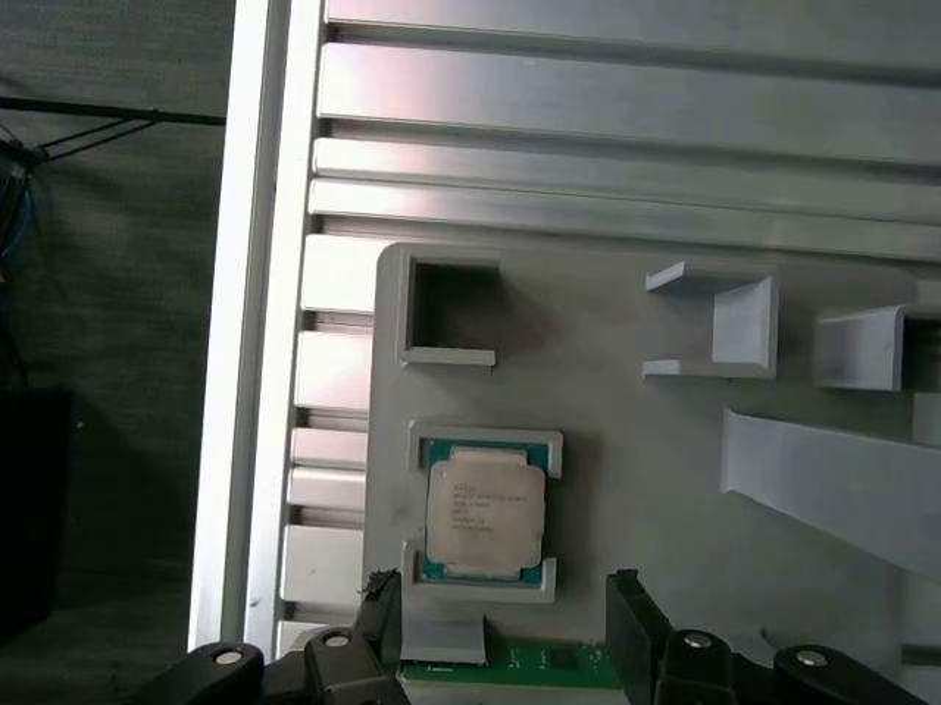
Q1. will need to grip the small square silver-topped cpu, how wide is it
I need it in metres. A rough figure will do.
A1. 0.04 m

